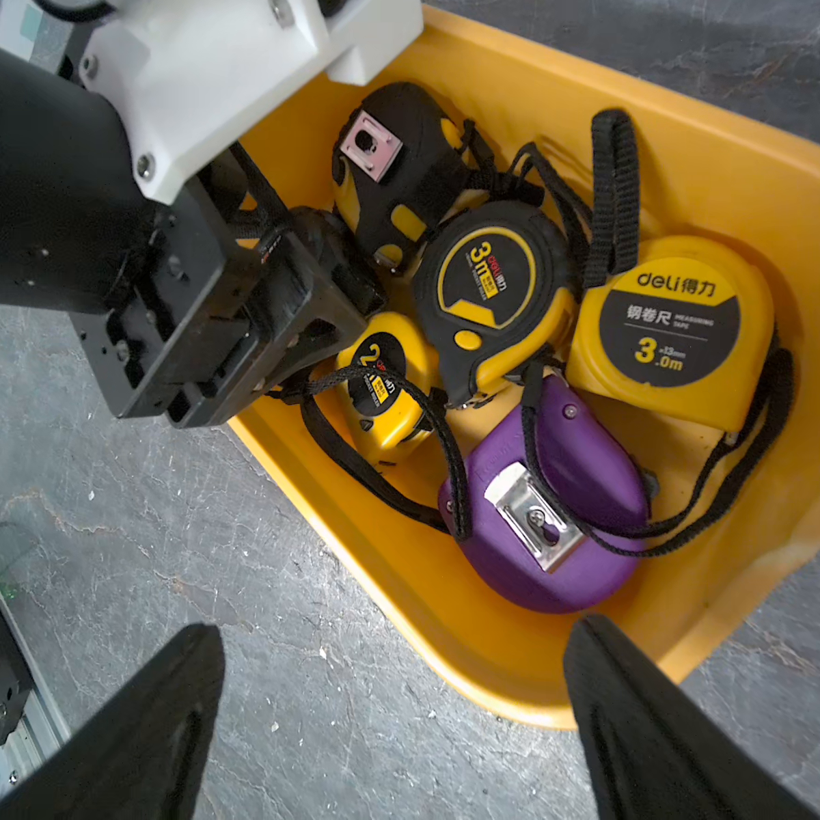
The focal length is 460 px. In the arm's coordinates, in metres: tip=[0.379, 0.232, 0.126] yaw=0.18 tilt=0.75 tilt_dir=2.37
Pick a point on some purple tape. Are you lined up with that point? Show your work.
Purple tape: at (548, 510)
Going straight down, the gripper lands at: (505, 572)
Error right in the picture ≈ 0.017 m
Error up in the picture ≈ 0.022 m
Picture right, in the arm's axes = (cos(yaw), sin(yaw)) = (cos(0.18), sin(0.18)) = (0.984, 0.179)
Picture up, in the arm's axes = (-sin(yaw), cos(yaw)) = (-0.179, 0.984)
Move = error right × picture right + error up × picture up = 0.017 × (0.984, 0.179) + 0.022 × (-0.179, 0.984) = (0.013, 0.025) m
New position = tip + move = (0.379, 0.232) + (0.013, 0.025) = (0.392, 0.257) m
Distance to move = √(0.013² + 0.025²) = 0.028 m
Lined up (within 0.02 m)? 0.028 ≥ 0.02, so no
